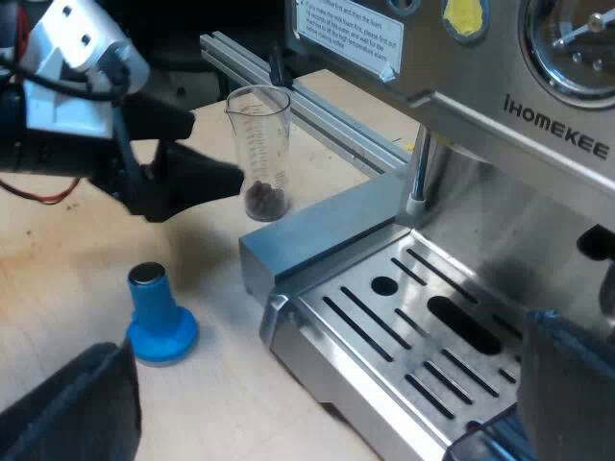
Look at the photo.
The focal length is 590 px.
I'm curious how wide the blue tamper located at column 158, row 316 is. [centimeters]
4.3 cm
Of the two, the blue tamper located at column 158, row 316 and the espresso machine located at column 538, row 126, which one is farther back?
the blue tamper
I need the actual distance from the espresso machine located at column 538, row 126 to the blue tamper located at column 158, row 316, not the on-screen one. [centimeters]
29.4 cm
